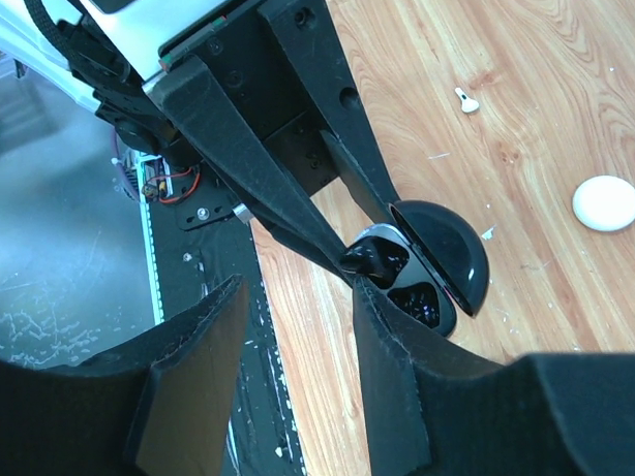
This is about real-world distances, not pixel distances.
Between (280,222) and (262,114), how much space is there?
0.158ft

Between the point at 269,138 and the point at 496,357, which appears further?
the point at 496,357

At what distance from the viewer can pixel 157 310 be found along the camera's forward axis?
1.439ft

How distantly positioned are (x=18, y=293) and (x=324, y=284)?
0.39 metres

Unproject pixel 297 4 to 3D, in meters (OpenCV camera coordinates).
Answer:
(-0.007, -0.080, 0.135)

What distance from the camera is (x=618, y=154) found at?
0.37m

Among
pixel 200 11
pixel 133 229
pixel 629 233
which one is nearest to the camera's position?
pixel 200 11

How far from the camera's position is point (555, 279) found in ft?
1.16

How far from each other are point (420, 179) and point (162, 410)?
376 millimetres

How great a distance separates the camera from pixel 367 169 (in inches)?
6.23

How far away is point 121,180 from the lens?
497 mm

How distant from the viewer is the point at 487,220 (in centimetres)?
38.2

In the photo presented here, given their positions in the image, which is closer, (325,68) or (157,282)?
(325,68)

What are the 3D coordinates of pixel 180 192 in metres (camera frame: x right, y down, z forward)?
(-0.160, -0.053, 0.467)

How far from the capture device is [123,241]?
18.63 inches

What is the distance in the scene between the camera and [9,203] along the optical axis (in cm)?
53.2

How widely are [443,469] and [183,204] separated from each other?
44.4 centimetres

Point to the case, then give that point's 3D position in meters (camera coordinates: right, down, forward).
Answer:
(428, 288), at (0.038, 0.017, 0.138)
